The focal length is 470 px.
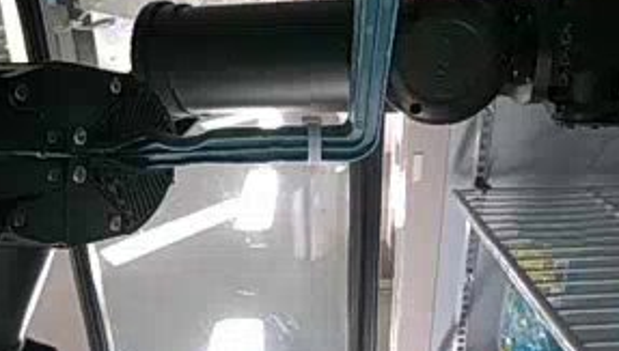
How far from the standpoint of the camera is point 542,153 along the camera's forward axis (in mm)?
555

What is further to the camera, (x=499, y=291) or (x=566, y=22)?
(x=499, y=291)

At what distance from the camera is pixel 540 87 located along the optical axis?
0.274m

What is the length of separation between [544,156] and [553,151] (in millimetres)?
11

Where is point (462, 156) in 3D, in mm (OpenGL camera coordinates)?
(185, 24, -562)

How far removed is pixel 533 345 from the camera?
46.6cm

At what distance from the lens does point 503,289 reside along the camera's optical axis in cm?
62.5

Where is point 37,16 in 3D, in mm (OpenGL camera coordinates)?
(-372, 219, -635)

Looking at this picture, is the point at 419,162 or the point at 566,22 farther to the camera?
the point at 419,162

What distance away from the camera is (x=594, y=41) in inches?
10.17

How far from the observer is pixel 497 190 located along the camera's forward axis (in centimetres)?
57.5

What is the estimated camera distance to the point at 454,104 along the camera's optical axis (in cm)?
26.1

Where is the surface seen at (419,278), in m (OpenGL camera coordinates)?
(0.149, -0.140, -0.634)

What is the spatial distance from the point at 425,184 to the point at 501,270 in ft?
0.529

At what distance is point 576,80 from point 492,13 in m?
0.067

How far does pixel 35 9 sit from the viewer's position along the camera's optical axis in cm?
63.1

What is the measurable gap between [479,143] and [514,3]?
0.299m

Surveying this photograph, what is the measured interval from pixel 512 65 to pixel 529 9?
0.109 ft

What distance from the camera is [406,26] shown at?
25.1cm

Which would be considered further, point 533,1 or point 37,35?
point 37,35

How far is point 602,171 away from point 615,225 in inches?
3.12
